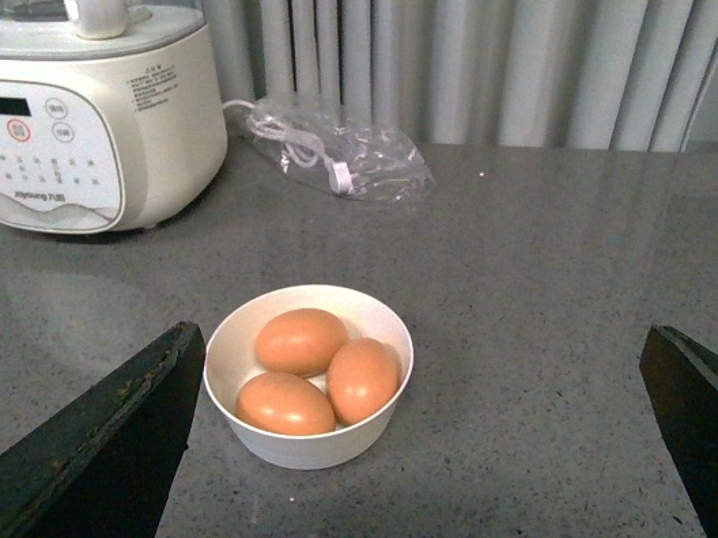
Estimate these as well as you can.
- Determine whether the egg at 363,368 is wider than 1 inch. (yes/no)
- Yes.
- How far does the camera sit from the white bowl (inches)?
- 13 inches.
